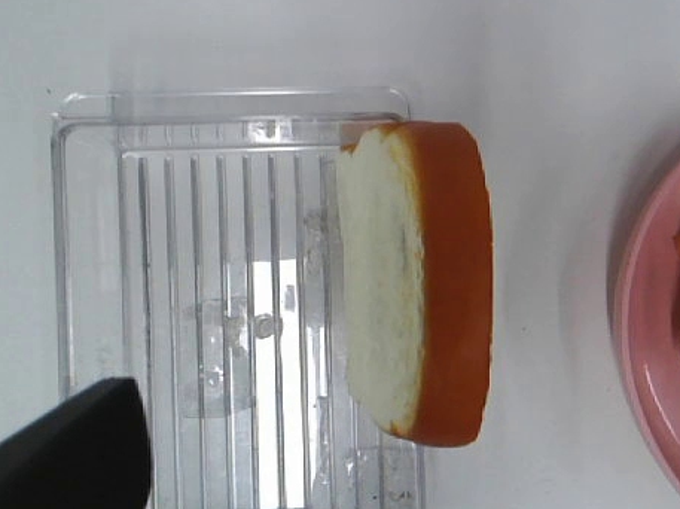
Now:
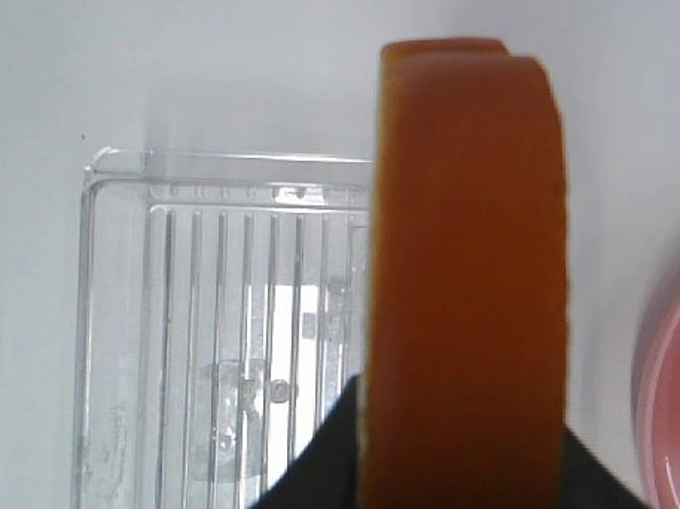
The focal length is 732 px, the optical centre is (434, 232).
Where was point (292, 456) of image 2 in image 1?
[280, 387]
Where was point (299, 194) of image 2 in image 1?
[269, 128]
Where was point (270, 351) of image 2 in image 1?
[251, 289]
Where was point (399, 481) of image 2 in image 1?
moved
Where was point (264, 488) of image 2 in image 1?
[254, 421]
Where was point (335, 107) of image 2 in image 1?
[298, 43]
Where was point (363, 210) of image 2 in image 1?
[334, 146]
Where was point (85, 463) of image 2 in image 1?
hidden
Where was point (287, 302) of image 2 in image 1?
[266, 240]
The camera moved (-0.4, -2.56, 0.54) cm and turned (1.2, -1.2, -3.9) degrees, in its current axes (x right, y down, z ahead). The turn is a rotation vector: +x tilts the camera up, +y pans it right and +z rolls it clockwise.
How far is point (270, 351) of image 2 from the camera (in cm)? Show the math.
In image 1: (251, 289)
Lens distortion: small
With the camera's turn undone = (251, 289) rotated by (-1.2, 1.2, 3.9) degrees = (263, 292)
Disparity in y = 292 - 351 = -59 px
Pixels from centre = 292 - 232 = 60 px
Depth = (focal length × move down - pixels from centre × move ahead) / disparity = (732 × (-2.56) - 60 × 0.54) / (-59) = (-1873.92 - 32.4) / (-59) = -1906.32 / (-59) = 32.3 cm
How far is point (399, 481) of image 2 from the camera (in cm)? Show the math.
In image 1: it moved, so can't triangulate
Depth ≈ 6.8 cm
